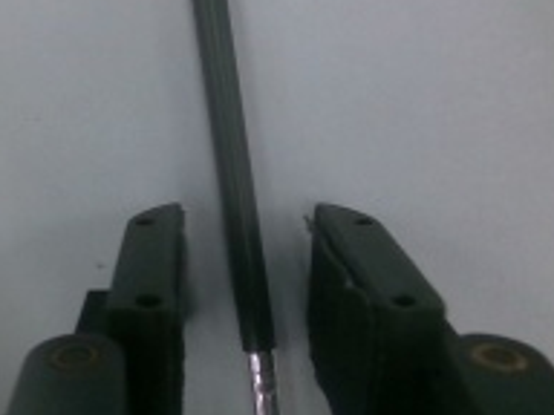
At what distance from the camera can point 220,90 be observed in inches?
4.21

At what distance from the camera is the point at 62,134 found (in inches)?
4.17

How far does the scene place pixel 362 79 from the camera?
11.0cm

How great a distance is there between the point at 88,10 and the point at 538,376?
0.086m

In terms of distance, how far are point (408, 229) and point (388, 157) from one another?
0.043ft

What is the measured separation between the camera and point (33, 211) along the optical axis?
0.350ft

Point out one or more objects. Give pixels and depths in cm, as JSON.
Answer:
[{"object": "loose black pen", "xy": [226, 145], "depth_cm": 10.8}]

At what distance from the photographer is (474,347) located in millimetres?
70

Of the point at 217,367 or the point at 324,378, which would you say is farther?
the point at 217,367

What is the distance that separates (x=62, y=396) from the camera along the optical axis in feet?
0.192

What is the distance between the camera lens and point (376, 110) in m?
0.111

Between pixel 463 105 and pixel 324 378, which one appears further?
pixel 463 105

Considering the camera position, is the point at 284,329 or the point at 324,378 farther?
the point at 284,329

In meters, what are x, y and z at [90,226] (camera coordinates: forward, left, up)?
(0.108, 0.033, -0.003)

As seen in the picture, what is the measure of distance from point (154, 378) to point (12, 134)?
0.188 ft

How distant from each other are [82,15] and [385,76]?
53 mm

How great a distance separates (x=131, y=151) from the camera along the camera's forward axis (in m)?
0.107

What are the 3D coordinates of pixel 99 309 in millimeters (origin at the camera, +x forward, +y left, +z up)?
(80, 23, -14)
